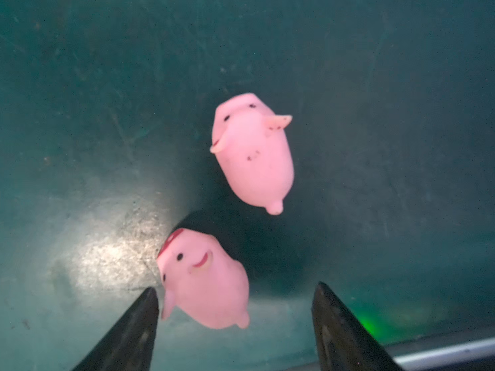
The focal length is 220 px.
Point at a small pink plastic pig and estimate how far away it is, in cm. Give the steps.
Position in the image: (252, 151)
Edge pixels: (215, 155), (290, 152)
Size in the image = √((290 - 215)² + (155 - 152)²) = 75 px
Actual size ≈ 3.1 cm
Depth = focal length · actual size / size in the image = 220 · 3.1 / 75 = 9.1 cm
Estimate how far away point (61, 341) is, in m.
0.121
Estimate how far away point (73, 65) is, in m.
0.104
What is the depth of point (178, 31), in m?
0.105
